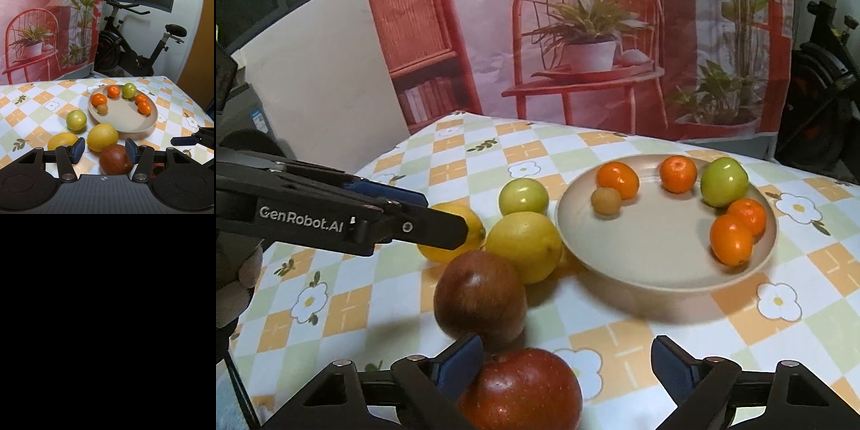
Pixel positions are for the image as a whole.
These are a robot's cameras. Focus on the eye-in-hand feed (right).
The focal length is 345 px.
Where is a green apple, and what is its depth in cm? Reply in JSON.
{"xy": [523, 196], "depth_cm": 31.1}
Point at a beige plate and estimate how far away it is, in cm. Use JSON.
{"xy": [648, 270], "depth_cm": 26.7}
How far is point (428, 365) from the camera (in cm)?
9.6
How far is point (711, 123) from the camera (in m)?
1.00
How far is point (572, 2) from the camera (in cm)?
69.1
